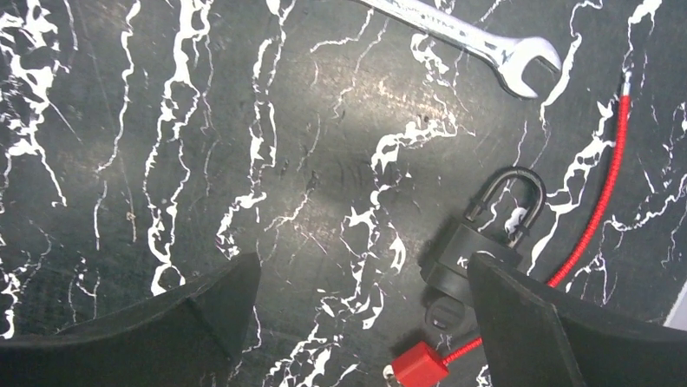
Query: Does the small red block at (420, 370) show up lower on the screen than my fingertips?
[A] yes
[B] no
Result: [A]
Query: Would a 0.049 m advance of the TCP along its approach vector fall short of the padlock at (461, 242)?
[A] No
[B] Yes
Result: [B]
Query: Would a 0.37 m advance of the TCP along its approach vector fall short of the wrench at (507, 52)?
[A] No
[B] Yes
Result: [A]
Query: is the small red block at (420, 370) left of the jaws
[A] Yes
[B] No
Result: [B]
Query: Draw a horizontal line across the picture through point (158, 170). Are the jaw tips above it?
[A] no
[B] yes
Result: [A]
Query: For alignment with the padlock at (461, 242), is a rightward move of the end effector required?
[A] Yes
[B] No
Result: [A]
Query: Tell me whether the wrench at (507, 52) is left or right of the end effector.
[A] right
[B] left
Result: [A]
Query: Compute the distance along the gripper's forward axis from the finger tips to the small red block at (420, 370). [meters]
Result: 0.006 m.
